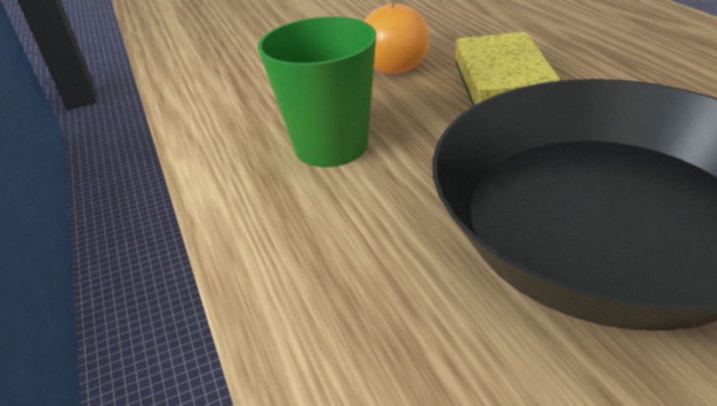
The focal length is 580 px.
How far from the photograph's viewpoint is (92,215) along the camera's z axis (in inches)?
58.41

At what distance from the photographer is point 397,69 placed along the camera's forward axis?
0.571 m

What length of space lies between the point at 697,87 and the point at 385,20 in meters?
0.291

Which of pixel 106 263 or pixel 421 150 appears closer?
pixel 421 150

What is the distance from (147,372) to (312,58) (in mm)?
824

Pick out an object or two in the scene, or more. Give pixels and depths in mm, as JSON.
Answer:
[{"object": "cup", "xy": [323, 90], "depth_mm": 416}, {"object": "sponge", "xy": [500, 64], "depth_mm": 527}]

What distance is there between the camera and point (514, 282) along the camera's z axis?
337mm

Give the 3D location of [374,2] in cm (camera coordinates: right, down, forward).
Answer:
(2.2, -26.7, 76.5)

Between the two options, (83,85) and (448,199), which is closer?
(448,199)

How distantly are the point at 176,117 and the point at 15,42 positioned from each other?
1.289 m

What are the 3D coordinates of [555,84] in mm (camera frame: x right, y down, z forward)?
(157, -94, 458)

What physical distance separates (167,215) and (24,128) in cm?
37.3

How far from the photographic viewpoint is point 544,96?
1.504ft

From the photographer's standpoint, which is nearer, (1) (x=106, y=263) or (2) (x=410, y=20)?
(2) (x=410, y=20)

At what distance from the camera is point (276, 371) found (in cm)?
31.9

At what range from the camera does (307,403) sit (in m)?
0.302

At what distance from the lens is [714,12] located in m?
2.152

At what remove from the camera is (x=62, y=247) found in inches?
51.38
